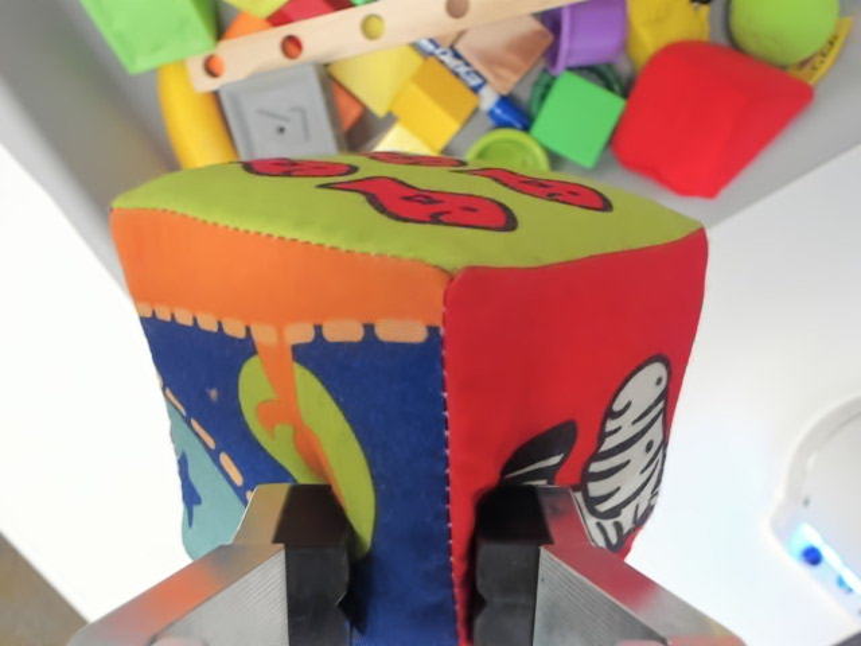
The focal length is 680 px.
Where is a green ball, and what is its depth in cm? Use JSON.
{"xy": [782, 32], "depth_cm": 39.7}
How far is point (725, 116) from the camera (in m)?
0.377
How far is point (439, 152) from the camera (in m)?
0.457
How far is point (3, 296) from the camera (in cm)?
49.1
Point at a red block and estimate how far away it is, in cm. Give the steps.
Pixel: (706, 106)
Opposite edges: (674, 190), (742, 54)
Size in the image = sqrt((742 - 674)^2 + (190 - 54)^2) = 152 px
Real size: about 9.0 cm
Distance = focal length * real size / size in the image = 680 * 9.0 / 152 = 40.3 cm
